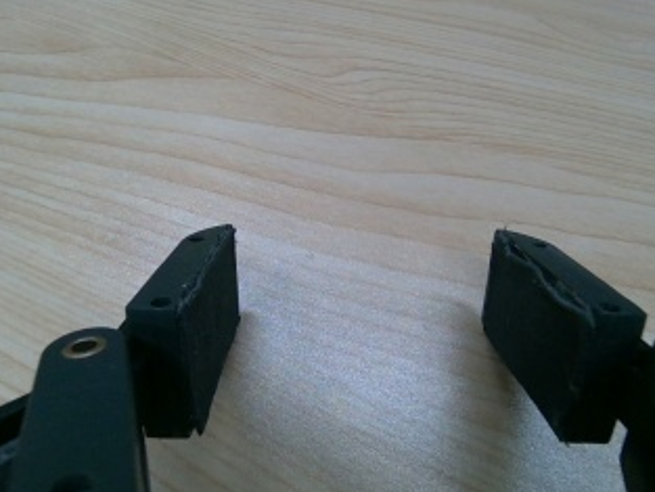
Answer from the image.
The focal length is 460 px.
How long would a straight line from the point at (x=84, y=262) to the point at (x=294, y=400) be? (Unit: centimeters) roughly 6.5 centimeters
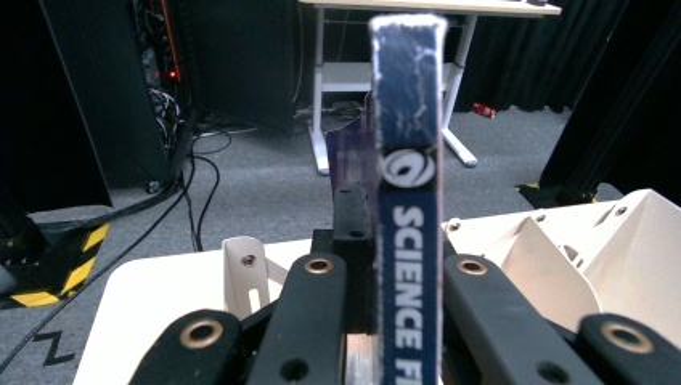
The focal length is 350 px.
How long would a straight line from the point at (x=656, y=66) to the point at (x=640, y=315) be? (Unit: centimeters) roughly 124.1 centimeters
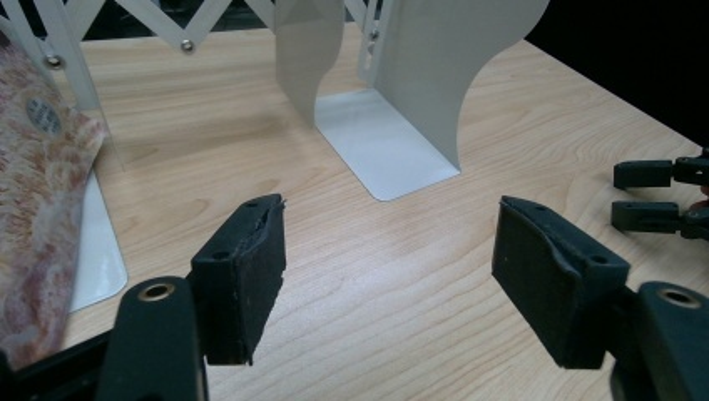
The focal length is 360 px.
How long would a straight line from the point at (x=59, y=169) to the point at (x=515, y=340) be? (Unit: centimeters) roughly 28.1 centimeters
